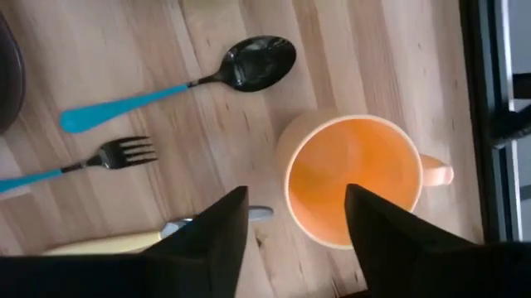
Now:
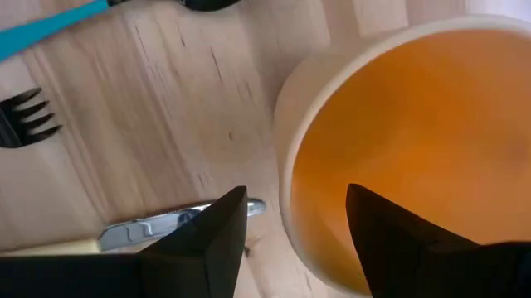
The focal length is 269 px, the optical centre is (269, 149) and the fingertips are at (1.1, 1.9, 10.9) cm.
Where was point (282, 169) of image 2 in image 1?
[282, 181]
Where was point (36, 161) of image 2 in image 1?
[126, 178]
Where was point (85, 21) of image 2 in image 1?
[169, 96]
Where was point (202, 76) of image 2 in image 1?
[237, 127]
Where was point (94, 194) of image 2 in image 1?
[161, 201]
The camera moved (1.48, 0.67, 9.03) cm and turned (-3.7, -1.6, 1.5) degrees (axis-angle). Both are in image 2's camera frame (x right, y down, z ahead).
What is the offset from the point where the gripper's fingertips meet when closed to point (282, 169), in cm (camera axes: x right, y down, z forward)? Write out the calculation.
In image 1: (282, 181)
Lens distortion: small
Corrected for the turn = (282, 181) rotated by (3.7, 1.6, -1.5) degrees = (290, 163)
Disparity in x = 290 − 282 = 8 px, too small to triangulate
Depth ≈ 7.9 cm
Right of the camera = (x − centre x) × depth ÷ focal length = (282 − 269) × 7.9 ÷ 269 = 0.4 cm
Down from the camera = (y − centre y) × depth ÷ focal length = (169 − 149) × 7.9 ÷ 269 = 0.6 cm
Offset = (right, down, depth) − fingertips = (0.4, 0.6, 7.9) − (1.1, 1.9, 10.9) = (-0.7, -1.3, -3.0) cm
Is that point where the fingertips would close? no
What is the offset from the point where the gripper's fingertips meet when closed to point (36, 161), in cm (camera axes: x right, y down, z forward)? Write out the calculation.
In image 1: (126, 178)
Lens distortion: small
Corrected for the turn = (126, 178) rotated by (3.7, 1.6, -1.5) degrees = (137, 164)
Disparity in x = 137 − 36 = 101 px
Pixels from centre = 137 − 269 = -132 px
Depth = (focal length × move right − pixels from centre × move ahead) ÷ disparity = (269 × 1.48 − (-132) × 9.03) ÷ 101 = (398.12 − (-1191.96)) ÷ 101 = 1590.08 ÷ 101 = 15.7 cm
Right of the camera ≈ -13.8 cm
Down from the camera ≈ 0.7 cm
Offset = (right, down, depth) − fingertips = (-13.8, 0.7, 15.7) − (1.1, 1.9, 10.9) = (-14.9, -1.2, 4.8) cm
Is that point where the fingertips would close? no
